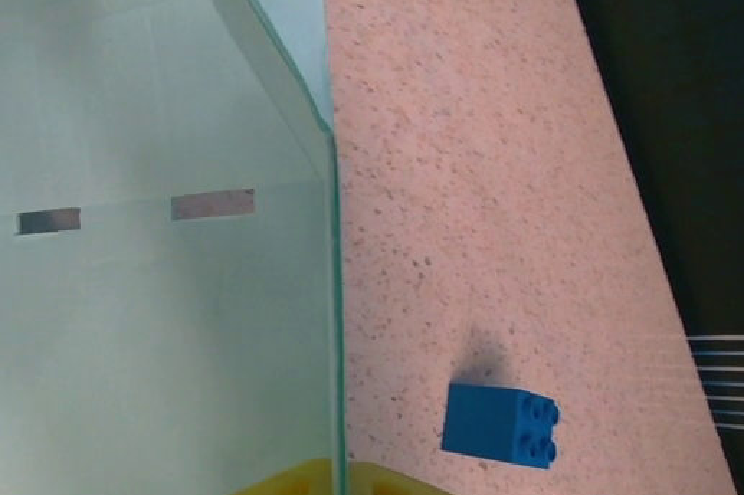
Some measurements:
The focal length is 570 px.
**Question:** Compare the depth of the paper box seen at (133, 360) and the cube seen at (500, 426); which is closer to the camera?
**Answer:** Going with the paper box.

